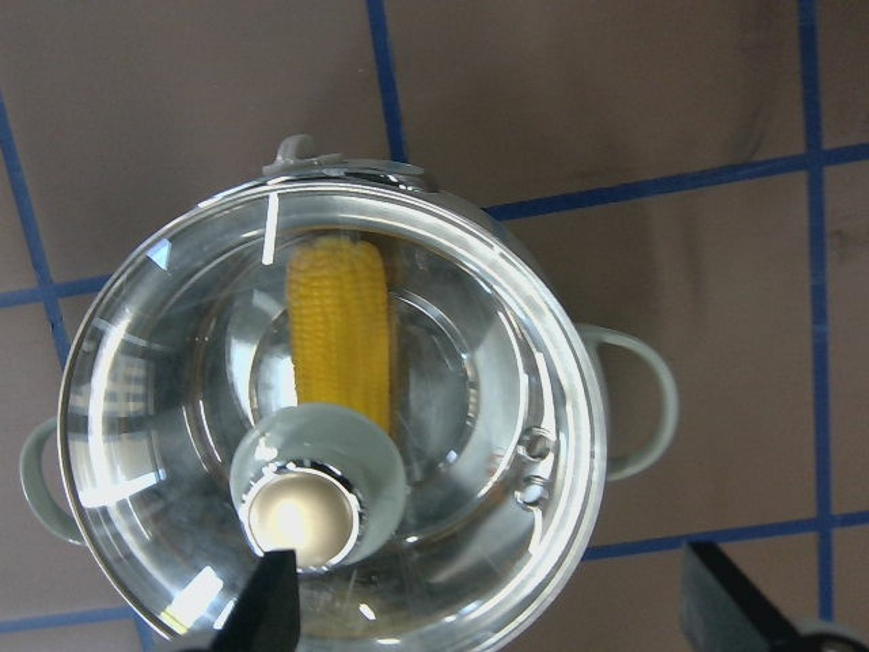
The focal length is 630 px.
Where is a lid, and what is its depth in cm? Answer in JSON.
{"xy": [370, 298], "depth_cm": 29.4}
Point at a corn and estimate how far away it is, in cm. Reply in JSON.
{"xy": [336, 277], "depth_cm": 29.0}
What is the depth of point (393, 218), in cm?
25.6
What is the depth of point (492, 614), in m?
0.299
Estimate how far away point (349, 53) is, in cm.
35.9
